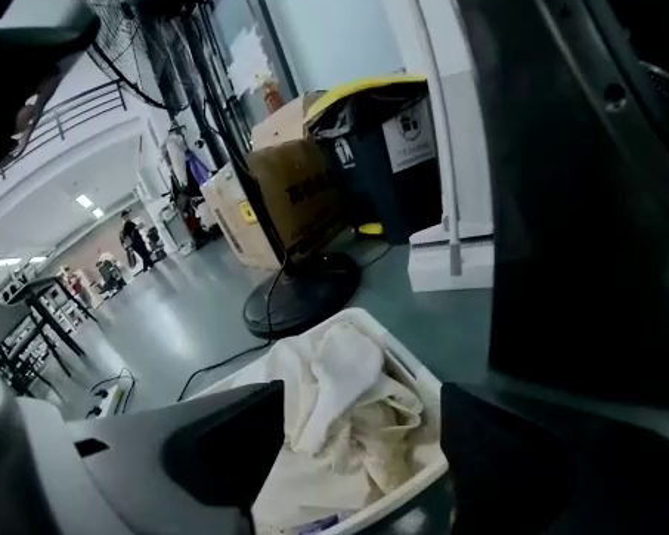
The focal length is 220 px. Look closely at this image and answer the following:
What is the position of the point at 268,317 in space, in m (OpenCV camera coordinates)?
(-0.185, 0.135, 0.605)

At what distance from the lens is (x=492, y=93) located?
12.6 centimetres

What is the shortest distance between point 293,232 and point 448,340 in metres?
0.735

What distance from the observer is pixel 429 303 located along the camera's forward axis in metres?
0.492

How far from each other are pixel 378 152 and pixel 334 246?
471 mm

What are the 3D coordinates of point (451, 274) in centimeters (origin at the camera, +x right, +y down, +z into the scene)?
(26.7, 1.4, 47.2)

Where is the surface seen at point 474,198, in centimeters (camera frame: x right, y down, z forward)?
(46.0, -23.4, 64.5)

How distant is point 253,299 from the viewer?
2.471 ft

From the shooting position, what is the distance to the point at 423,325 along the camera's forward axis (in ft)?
1.461

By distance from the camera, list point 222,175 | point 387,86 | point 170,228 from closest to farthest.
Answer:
point 387,86
point 222,175
point 170,228

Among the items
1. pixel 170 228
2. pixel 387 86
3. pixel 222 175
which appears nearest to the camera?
pixel 387 86

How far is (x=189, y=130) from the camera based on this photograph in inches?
94.85

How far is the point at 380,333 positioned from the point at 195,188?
3.084 metres

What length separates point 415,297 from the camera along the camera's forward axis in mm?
527

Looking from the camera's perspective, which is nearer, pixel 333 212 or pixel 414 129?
pixel 414 129

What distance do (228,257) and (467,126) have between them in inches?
63.81

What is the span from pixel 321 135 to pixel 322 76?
3.110ft

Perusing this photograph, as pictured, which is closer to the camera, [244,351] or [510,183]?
[510,183]

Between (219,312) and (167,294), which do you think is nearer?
(219,312)

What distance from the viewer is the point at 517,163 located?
0.143 metres

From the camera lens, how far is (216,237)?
2788mm

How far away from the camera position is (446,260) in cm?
48.6

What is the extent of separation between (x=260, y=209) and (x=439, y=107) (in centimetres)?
50.8
